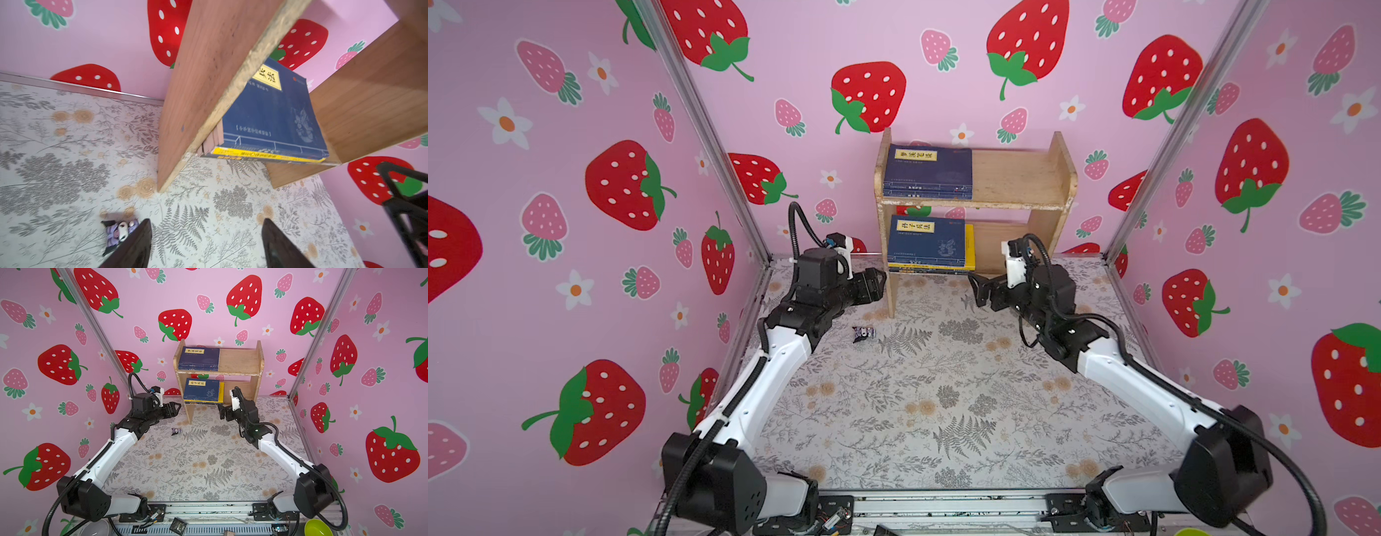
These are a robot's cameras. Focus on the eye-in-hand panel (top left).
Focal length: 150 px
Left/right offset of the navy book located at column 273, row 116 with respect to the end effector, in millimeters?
Right by 83 mm.
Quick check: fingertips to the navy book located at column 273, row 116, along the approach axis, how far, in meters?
0.12 m.
